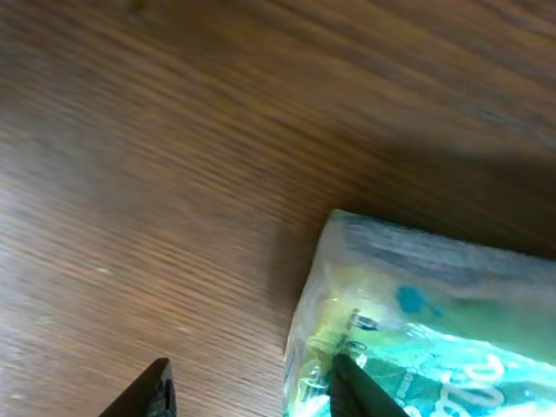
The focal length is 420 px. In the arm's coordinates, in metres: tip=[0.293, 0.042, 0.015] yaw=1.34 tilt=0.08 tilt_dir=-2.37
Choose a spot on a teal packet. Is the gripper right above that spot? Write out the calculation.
Teal packet: pixel (506, 340)
Going straight down, the gripper lands at: (259, 311)
Gap right in the image ≈ 0.052 m
Gap up in the image ≈ 0.016 m, after correcting for the viewing angle (in raw pixels, the point is below the landing spot)
Image right, in the arm's axes = (cos(yaw), sin(yaw)) = (cos(1.34), sin(1.34)) = (0.229, 0.973)
Image up, in the arm's axes = (-sin(yaw), cos(yaw)) = (-0.973, 0.229)
Move = gap right × image right + gap up × image up = 0.052 × (0.229, 0.973) + 0.016 × (-0.973, 0.229) = (-0.004, 0.054) m
New position = tip + move = (0.293, 0.042) + (-0.004, 0.054) = (0.289, 0.096) m
Distance to move = √((-0.004)² + 0.054²) = 0.054 m
Lined up (within 0.02 m)? 0.054 ≥ 0.02, so no
